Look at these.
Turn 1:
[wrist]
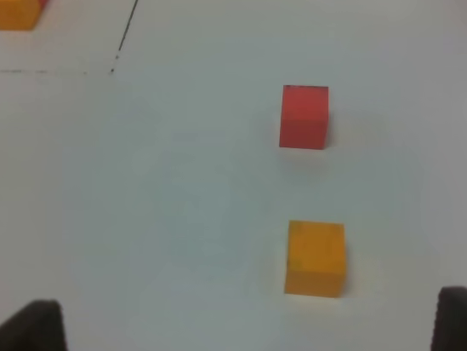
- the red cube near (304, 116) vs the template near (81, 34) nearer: red cube
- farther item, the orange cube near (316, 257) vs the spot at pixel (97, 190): spot at pixel (97, 190)
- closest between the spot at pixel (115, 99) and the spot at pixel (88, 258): spot at pixel (88, 258)
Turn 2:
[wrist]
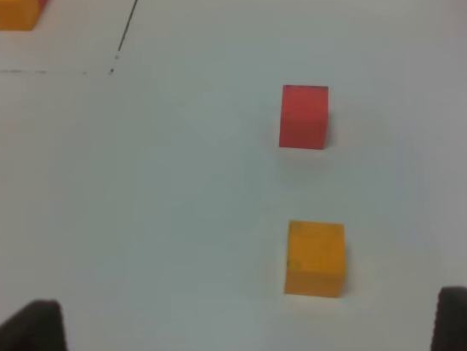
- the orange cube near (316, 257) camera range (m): 0.356
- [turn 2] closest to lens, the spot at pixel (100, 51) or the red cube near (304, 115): red cube near (304, 115)
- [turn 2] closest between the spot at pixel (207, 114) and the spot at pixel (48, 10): spot at pixel (207, 114)
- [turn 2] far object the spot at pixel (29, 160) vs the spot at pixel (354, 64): spot at pixel (354, 64)
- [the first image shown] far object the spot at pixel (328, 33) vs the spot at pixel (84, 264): spot at pixel (328, 33)
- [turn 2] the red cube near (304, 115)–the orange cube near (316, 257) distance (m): 0.137
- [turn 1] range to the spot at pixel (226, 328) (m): 0.359
